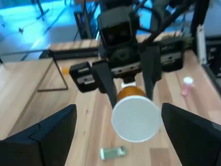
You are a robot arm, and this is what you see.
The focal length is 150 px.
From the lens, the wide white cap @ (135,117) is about 0.137 metres away.
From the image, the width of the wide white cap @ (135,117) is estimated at 0.044 metres.
